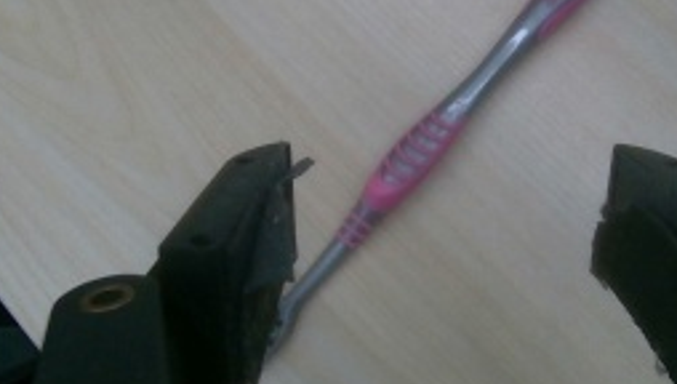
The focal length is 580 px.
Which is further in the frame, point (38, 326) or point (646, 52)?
point (38, 326)

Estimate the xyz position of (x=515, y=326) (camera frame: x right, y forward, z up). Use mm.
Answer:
(51, 166, -39)

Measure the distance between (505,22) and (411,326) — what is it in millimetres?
97

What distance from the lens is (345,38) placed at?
0.182 metres

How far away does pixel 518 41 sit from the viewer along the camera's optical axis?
0.550 ft

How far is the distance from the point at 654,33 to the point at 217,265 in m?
0.155

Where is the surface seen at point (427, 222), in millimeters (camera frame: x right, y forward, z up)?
(27, 173, -9)

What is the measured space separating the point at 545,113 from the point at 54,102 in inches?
6.25

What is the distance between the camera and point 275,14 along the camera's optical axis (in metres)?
0.187

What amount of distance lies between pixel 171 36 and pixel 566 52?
0.417ft

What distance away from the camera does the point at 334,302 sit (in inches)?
6.96

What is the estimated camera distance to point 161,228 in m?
0.189

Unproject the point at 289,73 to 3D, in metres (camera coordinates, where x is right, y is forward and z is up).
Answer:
(-0.015, 0.185, 0.038)

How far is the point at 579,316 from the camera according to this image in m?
0.163

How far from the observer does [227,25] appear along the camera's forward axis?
0.624 ft

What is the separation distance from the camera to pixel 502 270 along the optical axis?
168 mm

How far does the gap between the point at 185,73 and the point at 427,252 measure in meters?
0.097

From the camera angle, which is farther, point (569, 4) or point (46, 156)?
point (46, 156)

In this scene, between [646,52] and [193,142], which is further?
[193,142]

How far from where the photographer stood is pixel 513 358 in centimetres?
16.6

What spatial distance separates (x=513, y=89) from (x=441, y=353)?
3.20 inches
